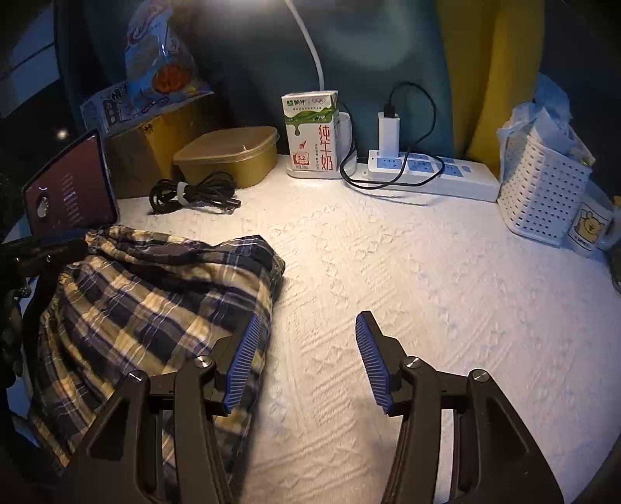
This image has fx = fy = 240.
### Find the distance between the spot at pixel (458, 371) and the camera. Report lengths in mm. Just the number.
129

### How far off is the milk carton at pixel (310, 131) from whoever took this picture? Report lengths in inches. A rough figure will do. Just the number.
11

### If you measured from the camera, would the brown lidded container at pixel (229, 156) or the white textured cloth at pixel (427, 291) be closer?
white textured cloth

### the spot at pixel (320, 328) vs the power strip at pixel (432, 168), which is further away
power strip at pixel (432, 168)

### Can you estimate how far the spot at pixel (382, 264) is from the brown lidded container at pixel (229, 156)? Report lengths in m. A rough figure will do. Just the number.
0.23

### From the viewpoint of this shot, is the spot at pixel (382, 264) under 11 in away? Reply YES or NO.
YES

